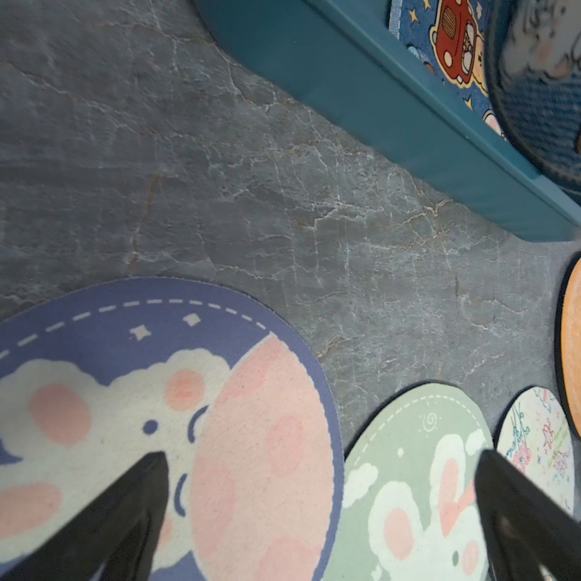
Q1. How far do you have to raise or lower the gripper, in its own frame, to point straight at the teal storage box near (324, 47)? Reply in plain English.
A1. Should be 108mm up.

Q2. How far across, left or right, is the teal storage box from the jaws? Reply in plain English.
A2. Approximately 4mm to the right.

Q3. How much more must the gripper move forward for its fingers to be level with the teal storage box? Reply in plain English.
A3. 83mm from the fingertips.

